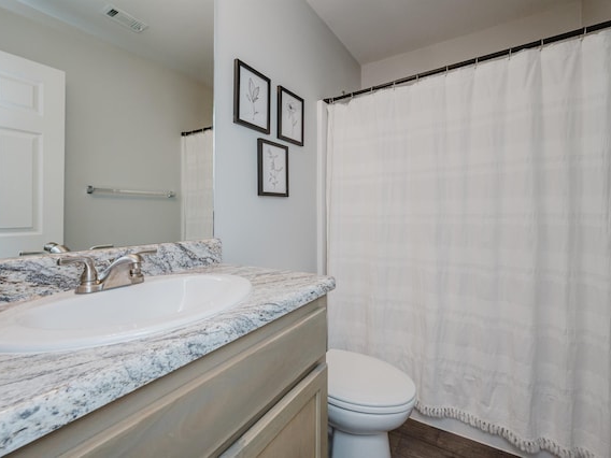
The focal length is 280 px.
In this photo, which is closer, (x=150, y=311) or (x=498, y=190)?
(x=150, y=311)

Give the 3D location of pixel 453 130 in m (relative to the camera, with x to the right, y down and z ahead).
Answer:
(0.77, -0.51, 1.44)

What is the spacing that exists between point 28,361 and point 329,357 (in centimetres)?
115

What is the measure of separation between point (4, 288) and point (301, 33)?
1.78 m

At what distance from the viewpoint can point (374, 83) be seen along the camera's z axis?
246cm

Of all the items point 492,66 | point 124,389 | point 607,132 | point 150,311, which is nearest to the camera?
point 124,389

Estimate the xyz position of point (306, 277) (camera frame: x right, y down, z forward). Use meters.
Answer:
(0.00, 0.15, 0.89)

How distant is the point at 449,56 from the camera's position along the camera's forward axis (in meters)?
2.11

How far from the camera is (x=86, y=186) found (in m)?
0.87

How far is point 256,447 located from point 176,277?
0.52m

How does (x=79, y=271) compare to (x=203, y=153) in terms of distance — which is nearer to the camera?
(x=79, y=271)

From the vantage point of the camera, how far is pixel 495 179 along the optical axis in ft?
4.40

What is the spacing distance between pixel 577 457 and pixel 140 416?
5.71 feet

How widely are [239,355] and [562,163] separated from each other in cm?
150

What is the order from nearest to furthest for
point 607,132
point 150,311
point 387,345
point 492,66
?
1. point 150,311
2. point 607,132
3. point 492,66
4. point 387,345

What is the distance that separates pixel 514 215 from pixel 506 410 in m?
0.93

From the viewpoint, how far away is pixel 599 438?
112 cm

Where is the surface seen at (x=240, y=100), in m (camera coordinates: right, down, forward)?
(-0.28, -0.57, 1.27)

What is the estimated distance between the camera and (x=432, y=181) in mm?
1505

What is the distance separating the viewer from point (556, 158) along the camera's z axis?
47.6 inches

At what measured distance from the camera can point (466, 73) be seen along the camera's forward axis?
55.3 inches

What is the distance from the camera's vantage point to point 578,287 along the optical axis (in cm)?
117

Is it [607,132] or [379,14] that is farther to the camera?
[379,14]
